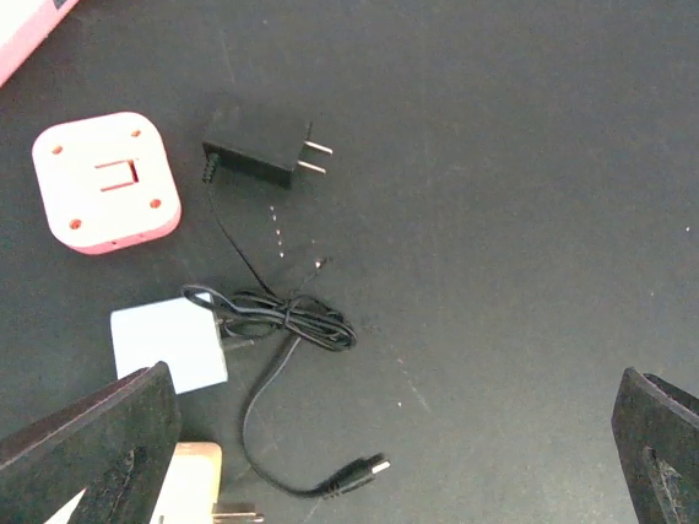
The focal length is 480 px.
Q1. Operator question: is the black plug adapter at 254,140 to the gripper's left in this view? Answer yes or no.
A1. yes

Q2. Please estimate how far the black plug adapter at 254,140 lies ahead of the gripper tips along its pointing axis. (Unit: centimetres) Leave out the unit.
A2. 17.3

